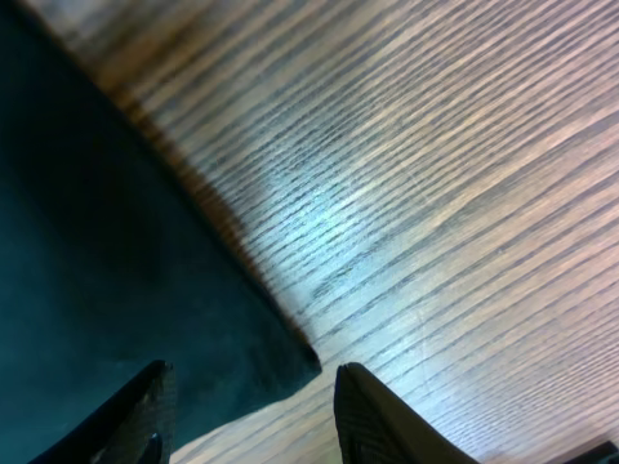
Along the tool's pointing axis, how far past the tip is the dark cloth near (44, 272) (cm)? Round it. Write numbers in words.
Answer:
Three centimetres
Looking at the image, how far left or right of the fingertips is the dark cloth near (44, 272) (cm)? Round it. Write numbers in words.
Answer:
Left by six centimetres
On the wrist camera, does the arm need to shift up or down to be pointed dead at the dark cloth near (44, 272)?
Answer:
Up
